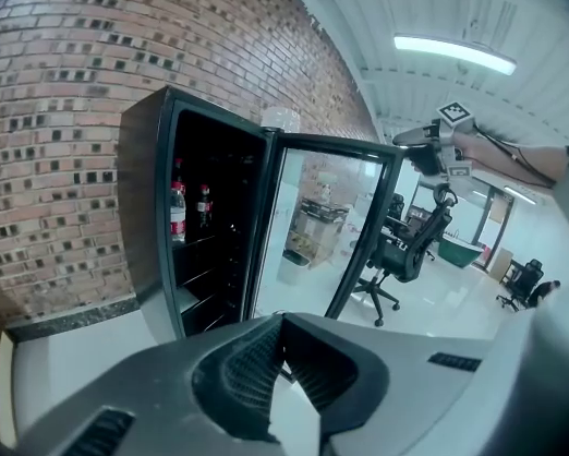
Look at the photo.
For pixel (377, 318) and pixel (265, 263), whose distance to the camera is larger?

Pixel (377, 318)

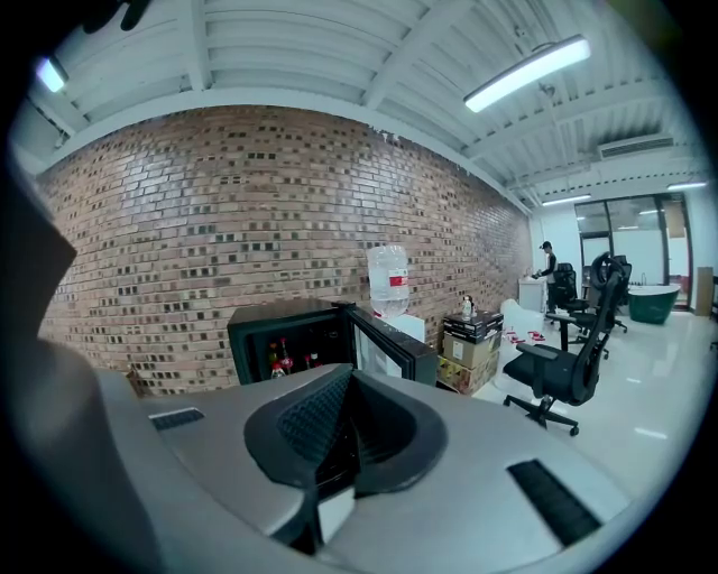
For pixel (348, 351) and pixel (288, 316), whose distance to the camera is larger?

Pixel (348, 351)

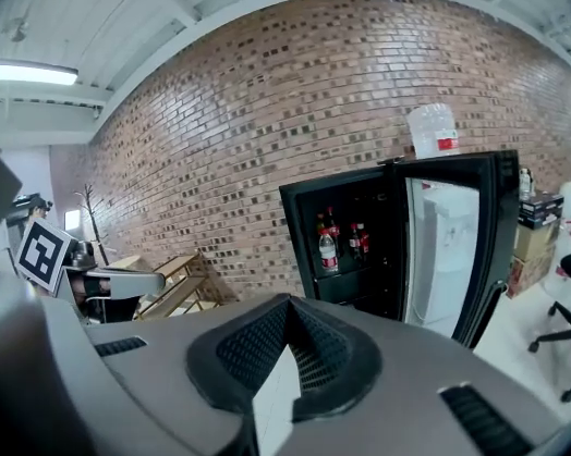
For pixel (250, 105) and pixel (175, 239), whose distance to the camera is larger?

Pixel (175, 239)

